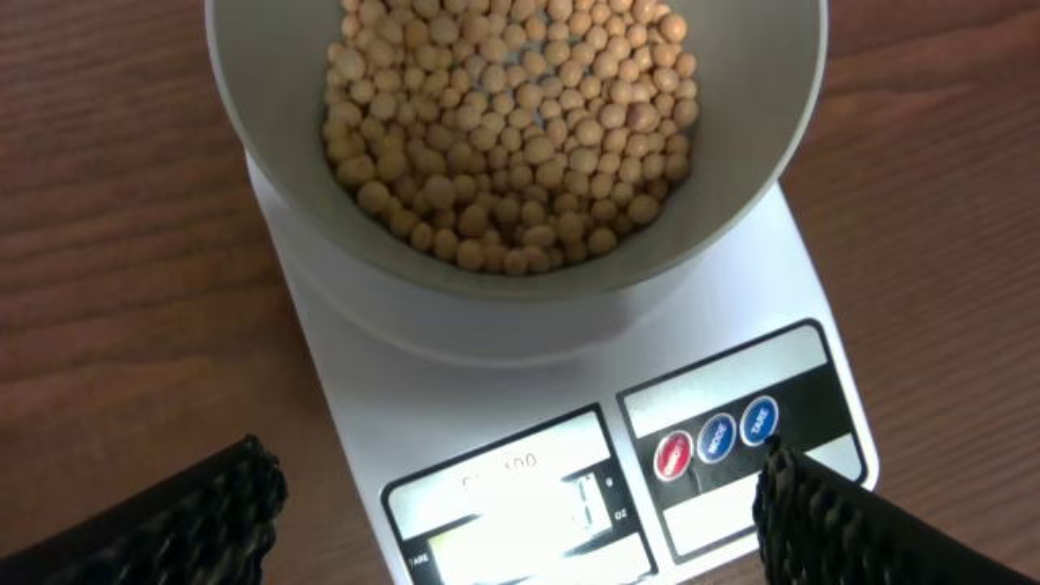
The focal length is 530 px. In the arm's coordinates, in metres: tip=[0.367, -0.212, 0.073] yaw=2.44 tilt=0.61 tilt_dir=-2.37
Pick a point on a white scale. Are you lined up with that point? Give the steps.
White scale: pixel (554, 424)
Where the gripper would land if lowered vertically: (507, 440)
Gap right in the picture ≈ 0.014 m
Gap up in the picture ≈ 0.004 m
Picture right, in the arm's axes = (cos(yaw), sin(yaw)) = (cos(2.44), sin(2.44)) = (-0.764, 0.645)
Picture up, in the arm's axes = (-sin(yaw), cos(yaw)) = (-0.645, -0.764)
Move = gap right × picture right + gap up × picture up = 0.014 × (-0.764, 0.645) + 0.004 × (-0.645, -0.764) = (-0.013, 0.006) m
Target = tip + move = (0.367, -0.212) + (-0.013, 0.006) = (0.354, -0.206) m
Distance to move = √((-0.013)² + 0.006²) = 0.014 m
Lined up (within 0.02 m)? 0.014 < 0.02, so yes
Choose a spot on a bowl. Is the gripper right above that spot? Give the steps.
Bowl: pixel (756, 39)
Where the gripper would land if lowered vertically: (507, 440)
Gap right in the picture ≈ 0.054 m
Gap up in the picture ≈ 0.096 m
Picture right, in the arm's axes = (cos(yaw), sin(yaw)) = (cos(2.44), sin(2.44)) = (-0.764, 0.645)
Picture up, in the arm's axes = (-sin(yaw), cos(yaw)) = (-0.645, -0.764)
Move = gap right × picture right + gap up × picture up = 0.054 × (-0.764, 0.645) + 0.096 × (-0.645, -0.764) = (-0.103, -0.039) m
Target = tip + move = (0.367, -0.212) + (-0.103, -0.039) = (0.264, -0.251) m
Distance to move = √((-0.103)² + (-0.039)²) = 0.110 m
Lined up (within 0.02 m)? 0.110 ≥ 0.02, so no
